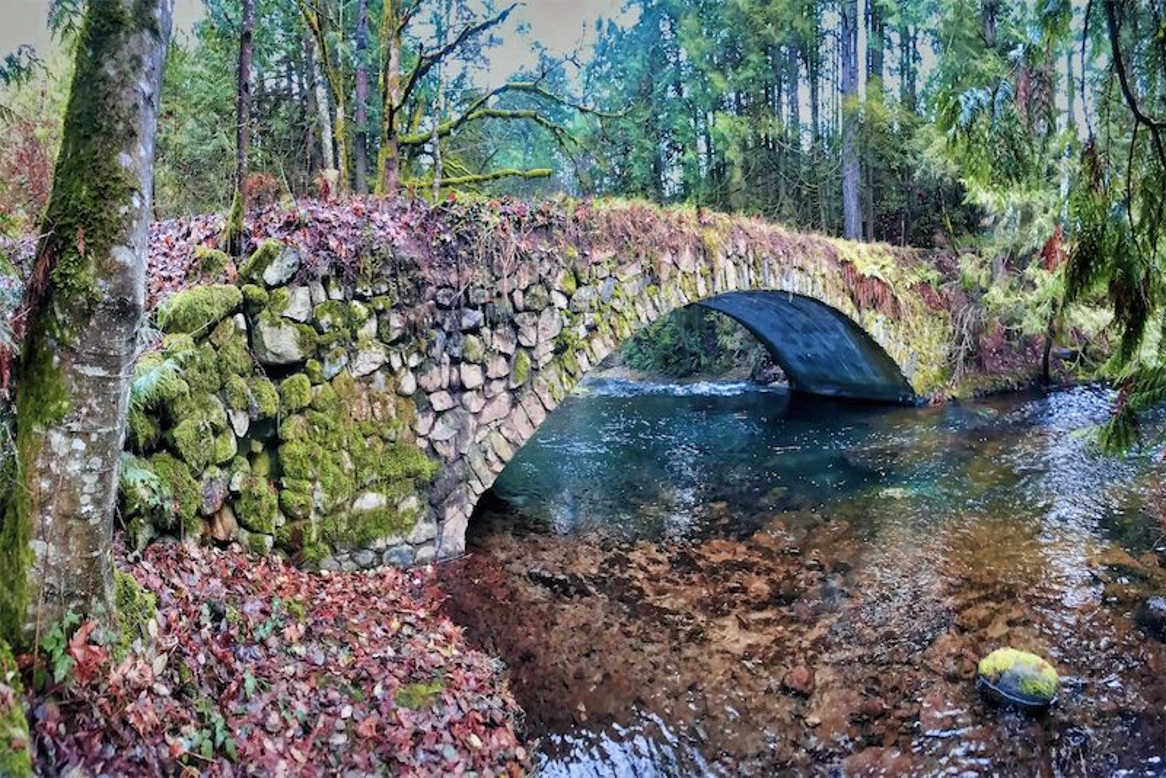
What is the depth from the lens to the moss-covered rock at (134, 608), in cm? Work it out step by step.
Opposite edges: (121, 570), (121, 657)
True size across the view: about 32.1 cm
Size in the image = 657 - 570 = 87 px
Focal length: about 670 px
Distance from the camera = focal length * true size / size in the image = 670 * 32.1 / 87 = 247.2 cm
